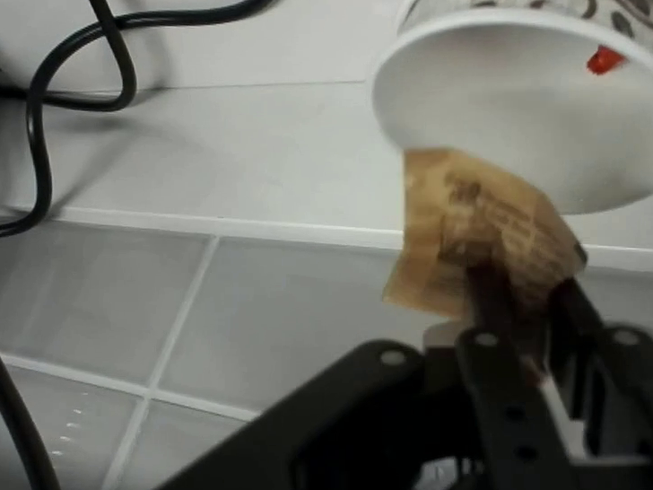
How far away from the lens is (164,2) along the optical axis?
1.280 ft

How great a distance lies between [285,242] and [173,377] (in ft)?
0.315

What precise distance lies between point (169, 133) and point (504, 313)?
0.363 metres

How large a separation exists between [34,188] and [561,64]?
40.4 centimetres

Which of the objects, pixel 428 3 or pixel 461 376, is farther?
pixel 428 3

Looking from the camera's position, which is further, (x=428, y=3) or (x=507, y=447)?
(x=428, y=3)

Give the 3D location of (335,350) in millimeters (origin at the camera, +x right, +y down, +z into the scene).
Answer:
(5, 54, 343)

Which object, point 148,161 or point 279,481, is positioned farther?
point 148,161

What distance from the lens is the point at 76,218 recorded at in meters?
0.470

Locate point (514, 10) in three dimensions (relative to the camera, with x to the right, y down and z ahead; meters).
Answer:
(0.042, -0.053, 0.143)

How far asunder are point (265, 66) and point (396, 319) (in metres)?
0.186

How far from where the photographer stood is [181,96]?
0.470 m

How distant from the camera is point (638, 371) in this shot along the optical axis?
11.0 centimetres

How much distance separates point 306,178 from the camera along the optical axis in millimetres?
386

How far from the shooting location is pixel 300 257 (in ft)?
1.240

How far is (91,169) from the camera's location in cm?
47.7

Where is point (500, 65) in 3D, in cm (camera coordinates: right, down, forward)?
(5.3, -5.4, 19.4)

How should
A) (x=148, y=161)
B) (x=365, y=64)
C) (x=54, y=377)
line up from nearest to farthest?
(x=365, y=64), (x=54, y=377), (x=148, y=161)

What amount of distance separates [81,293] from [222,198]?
4.45 inches

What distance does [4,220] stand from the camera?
1.631 feet

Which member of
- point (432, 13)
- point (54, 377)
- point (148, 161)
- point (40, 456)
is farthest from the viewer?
point (148, 161)

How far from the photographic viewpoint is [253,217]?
0.392m

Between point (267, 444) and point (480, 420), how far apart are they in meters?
0.031
